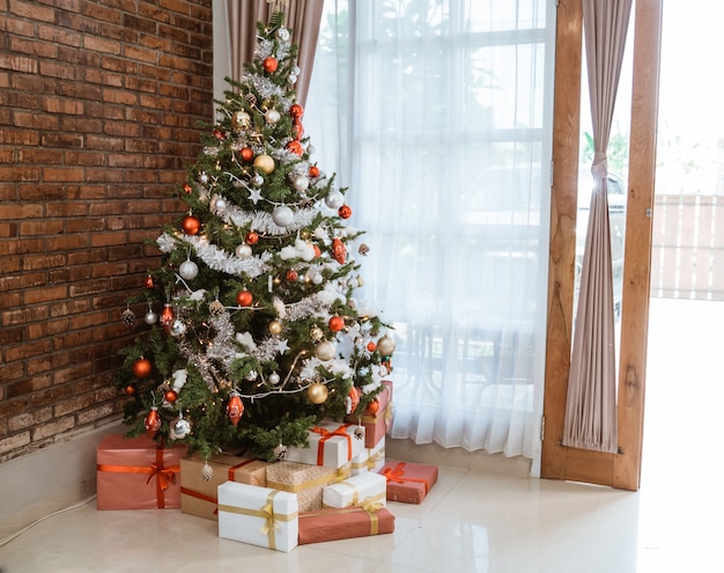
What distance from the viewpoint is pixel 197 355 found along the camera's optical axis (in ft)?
9.49

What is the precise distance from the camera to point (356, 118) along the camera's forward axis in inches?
138

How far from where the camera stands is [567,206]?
326 cm

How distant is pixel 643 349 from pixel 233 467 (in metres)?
1.77

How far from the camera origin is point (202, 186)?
2.93 meters

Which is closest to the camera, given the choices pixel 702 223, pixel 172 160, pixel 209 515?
pixel 209 515

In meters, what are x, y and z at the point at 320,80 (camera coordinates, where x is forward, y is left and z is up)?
(3.56, 0.19, 0.97)

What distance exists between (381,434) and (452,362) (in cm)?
49

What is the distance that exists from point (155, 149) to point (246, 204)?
81cm

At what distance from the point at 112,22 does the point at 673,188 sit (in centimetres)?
283

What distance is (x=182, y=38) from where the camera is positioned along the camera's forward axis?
11.8 feet

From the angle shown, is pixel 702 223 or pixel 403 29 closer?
pixel 403 29

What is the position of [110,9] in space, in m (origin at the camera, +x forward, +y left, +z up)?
(3.20, 1.07, 1.17)

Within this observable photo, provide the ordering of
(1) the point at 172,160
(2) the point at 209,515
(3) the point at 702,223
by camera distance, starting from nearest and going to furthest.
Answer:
(2) the point at 209,515
(1) the point at 172,160
(3) the point at 702,223

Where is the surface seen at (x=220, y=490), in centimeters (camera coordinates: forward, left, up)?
(272, 51, -73)

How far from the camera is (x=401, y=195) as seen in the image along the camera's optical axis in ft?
11.4

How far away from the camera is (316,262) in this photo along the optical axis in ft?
9.63

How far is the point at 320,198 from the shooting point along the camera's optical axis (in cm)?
300

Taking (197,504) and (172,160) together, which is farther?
(172,160)

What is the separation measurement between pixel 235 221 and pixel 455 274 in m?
1.07

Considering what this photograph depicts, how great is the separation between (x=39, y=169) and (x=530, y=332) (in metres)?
2.14

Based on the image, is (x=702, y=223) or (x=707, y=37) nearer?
(x=707, y=37)

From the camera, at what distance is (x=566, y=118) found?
3.23 m
